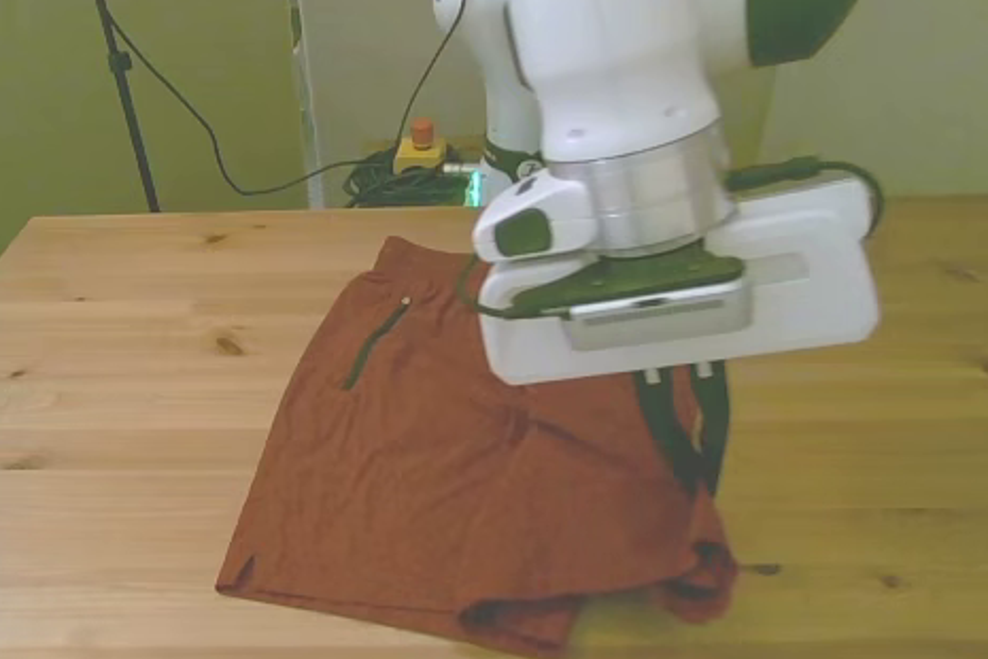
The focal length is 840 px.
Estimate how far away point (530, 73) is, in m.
0.405
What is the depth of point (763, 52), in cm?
44.5
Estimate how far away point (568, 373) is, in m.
0.464
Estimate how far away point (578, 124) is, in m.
0.394
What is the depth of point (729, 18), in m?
0.433
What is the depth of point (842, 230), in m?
0.396
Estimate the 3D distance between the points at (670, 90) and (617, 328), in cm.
13.0
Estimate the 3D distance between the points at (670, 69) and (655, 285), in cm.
11.4
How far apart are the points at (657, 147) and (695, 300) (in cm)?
8.7
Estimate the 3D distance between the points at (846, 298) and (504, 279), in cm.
16.5
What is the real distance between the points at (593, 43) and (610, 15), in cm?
1.3
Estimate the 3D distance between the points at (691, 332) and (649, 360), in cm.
2.7
